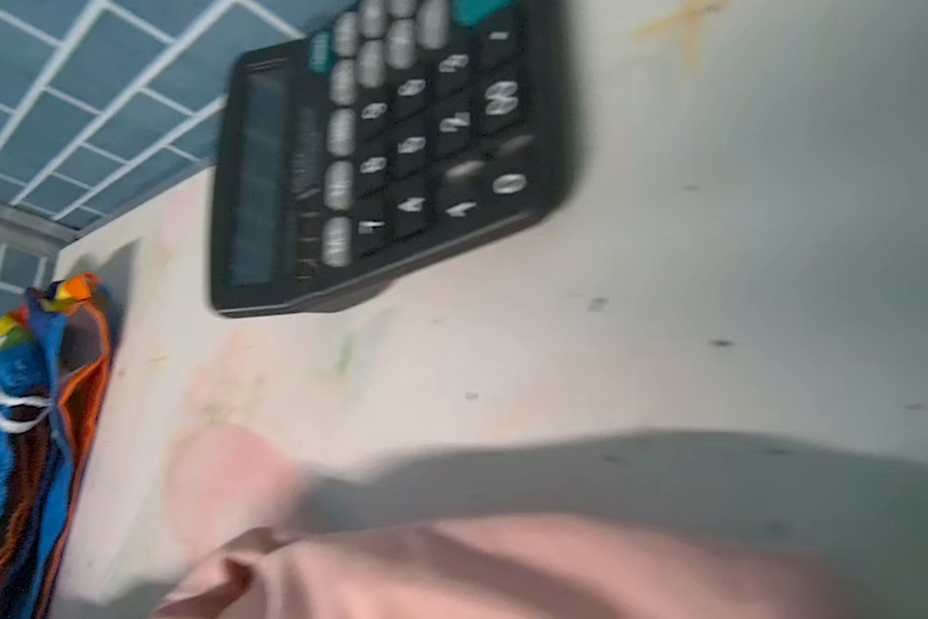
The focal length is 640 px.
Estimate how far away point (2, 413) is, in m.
0.46
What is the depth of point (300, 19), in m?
0.29
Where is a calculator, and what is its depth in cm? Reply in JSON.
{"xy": [393, 126], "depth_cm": 21.2}
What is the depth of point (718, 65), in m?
0.16
